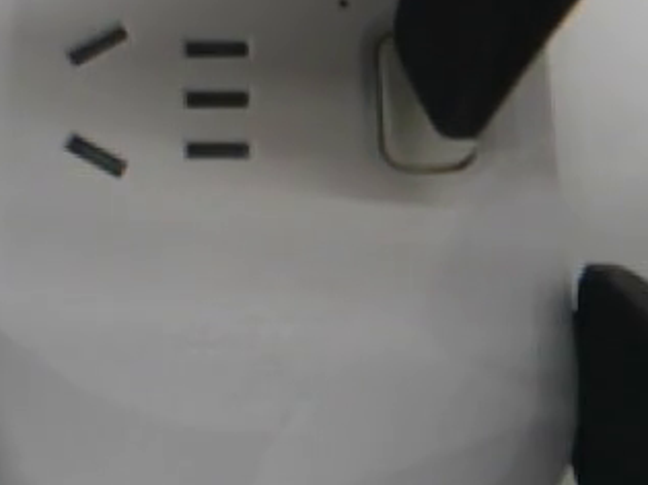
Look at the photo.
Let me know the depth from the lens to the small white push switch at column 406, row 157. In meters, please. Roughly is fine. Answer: Close to 0.11 m.
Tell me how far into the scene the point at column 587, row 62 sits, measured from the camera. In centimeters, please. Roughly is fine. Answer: About 15 cm from the camera.
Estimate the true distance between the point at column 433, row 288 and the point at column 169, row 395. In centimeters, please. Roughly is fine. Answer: I get 3 cm.
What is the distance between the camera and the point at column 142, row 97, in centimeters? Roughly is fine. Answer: Roughly 11 cm from the viewpoint.
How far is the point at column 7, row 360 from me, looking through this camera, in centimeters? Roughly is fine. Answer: The camera is 10 cm from the point at column 7, row 360.
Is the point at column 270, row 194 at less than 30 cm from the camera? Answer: Yes
